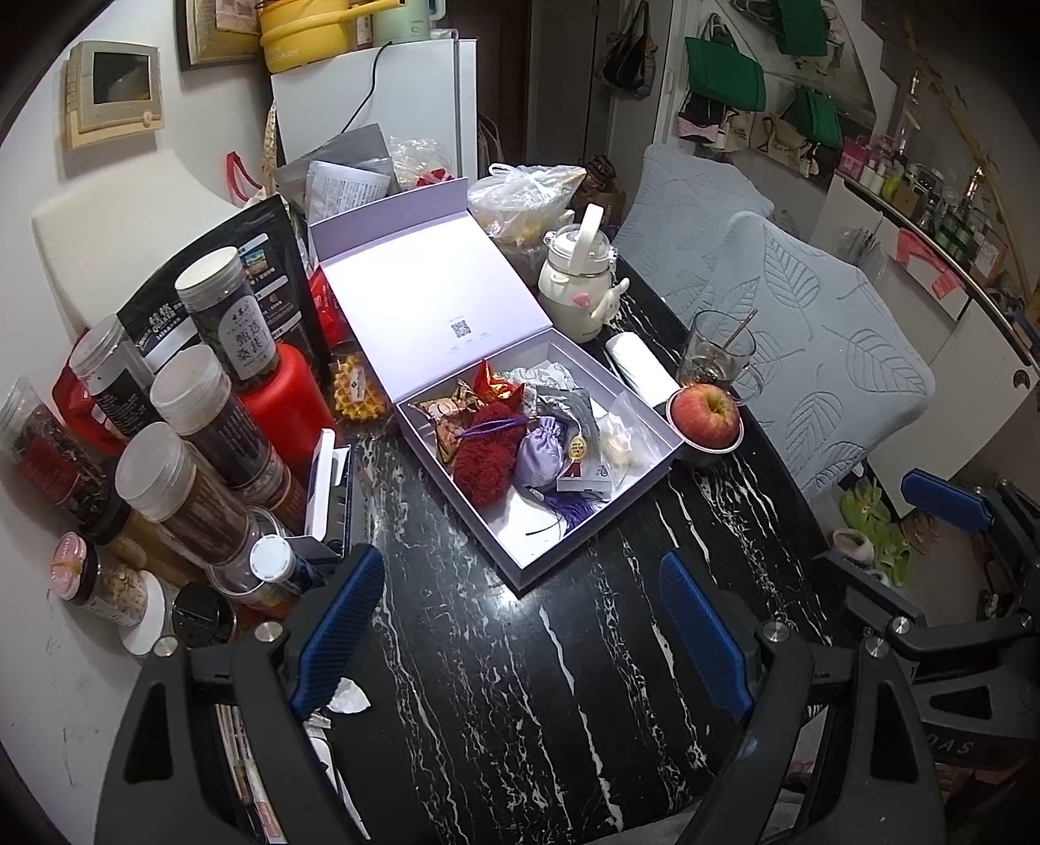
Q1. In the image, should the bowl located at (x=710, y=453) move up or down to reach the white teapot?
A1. up

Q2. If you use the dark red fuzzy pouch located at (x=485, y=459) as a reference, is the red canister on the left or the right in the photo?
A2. left

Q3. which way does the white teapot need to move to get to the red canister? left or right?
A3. left

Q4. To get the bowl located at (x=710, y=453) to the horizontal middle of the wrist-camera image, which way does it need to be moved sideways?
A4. left

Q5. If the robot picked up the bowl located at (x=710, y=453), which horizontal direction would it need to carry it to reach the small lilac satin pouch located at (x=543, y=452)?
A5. left

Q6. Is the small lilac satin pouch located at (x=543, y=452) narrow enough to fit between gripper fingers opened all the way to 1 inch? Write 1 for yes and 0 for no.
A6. 0

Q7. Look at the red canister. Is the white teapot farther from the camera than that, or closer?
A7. farther

